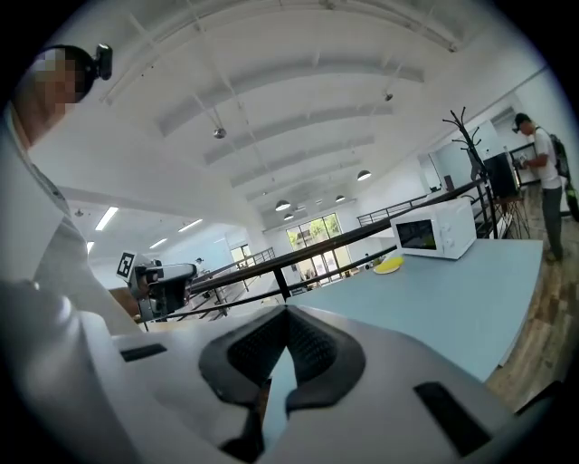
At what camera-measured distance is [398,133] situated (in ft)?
10.182

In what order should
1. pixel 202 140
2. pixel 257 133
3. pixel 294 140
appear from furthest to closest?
pixel 294 140 → pixel 257 133 → pixel 202 140

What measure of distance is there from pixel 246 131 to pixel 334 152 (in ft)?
10.758

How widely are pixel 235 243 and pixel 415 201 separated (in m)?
6.977

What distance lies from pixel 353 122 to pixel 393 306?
4775 mm

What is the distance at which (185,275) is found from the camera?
211 mm

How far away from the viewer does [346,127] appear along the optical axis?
129.68 inches

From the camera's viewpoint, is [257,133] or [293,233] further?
[293,233]

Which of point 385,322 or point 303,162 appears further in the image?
point 303,162

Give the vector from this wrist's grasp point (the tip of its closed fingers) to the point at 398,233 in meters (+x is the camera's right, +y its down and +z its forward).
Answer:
(0.707, -0.076, 0.637)

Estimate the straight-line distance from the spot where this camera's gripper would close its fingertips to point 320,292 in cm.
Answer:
73.9

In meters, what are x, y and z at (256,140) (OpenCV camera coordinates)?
(-0.800, -2.346, 2.906)

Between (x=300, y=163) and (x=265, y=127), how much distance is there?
215.2cm

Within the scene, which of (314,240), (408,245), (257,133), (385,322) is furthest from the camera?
(314,240)

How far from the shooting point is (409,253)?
68.6 cm

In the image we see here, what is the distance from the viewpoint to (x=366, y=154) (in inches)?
199.44

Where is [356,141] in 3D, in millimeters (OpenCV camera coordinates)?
(2473, -3479, 4132)

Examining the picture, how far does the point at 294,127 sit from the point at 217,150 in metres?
1.969

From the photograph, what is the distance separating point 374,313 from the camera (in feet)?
1.333

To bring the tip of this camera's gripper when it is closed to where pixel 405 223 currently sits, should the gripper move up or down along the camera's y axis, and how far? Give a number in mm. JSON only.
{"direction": "up", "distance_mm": 133}

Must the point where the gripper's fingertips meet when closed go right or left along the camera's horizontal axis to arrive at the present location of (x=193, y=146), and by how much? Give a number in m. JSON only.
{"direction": "left", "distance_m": 2.072}

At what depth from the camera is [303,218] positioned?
6.943m

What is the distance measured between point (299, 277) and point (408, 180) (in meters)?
7.359

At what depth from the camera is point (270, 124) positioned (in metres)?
2.662

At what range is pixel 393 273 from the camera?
0.603 metres

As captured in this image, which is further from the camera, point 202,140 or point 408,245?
point 202,140

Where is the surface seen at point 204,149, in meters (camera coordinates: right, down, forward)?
(-1.968, -2.009, 2.558)
